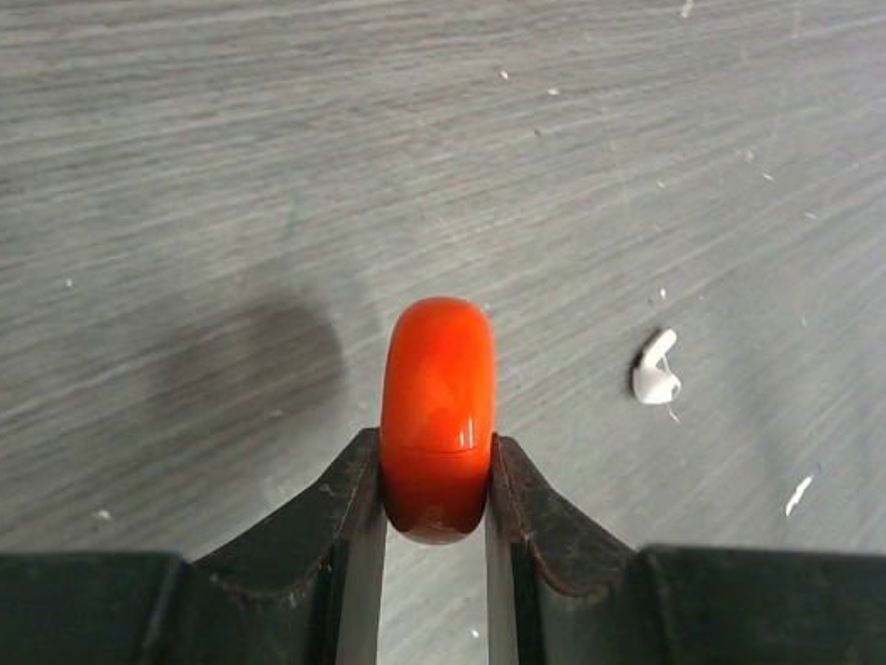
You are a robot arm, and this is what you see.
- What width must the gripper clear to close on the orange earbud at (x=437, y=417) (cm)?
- 2.0 cm.
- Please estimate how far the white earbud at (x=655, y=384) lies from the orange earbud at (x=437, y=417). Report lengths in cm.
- 15.6 cm.
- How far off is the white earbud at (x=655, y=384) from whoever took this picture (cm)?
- 24.7 cm.
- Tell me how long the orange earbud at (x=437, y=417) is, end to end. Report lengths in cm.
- 4.5 cm.
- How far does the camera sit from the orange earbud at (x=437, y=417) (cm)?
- 11.3 cm.
